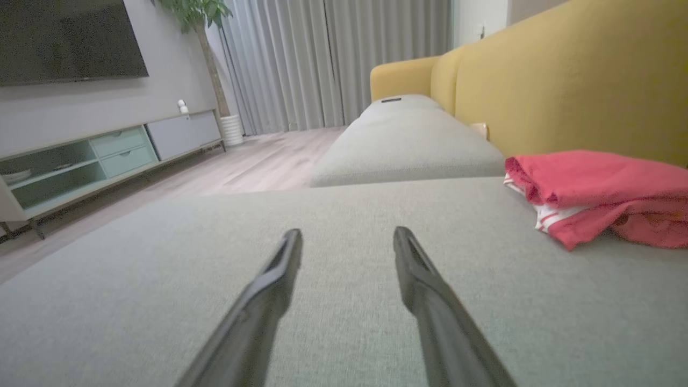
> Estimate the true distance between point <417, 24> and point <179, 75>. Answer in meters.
2.90
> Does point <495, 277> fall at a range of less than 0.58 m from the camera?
Yes
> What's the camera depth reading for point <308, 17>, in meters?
3.37
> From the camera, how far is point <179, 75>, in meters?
2.94
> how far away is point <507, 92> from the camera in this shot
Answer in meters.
0.75
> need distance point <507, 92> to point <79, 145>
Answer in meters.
2.46
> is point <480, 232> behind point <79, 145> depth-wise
No
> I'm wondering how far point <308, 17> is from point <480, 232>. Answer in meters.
4.05
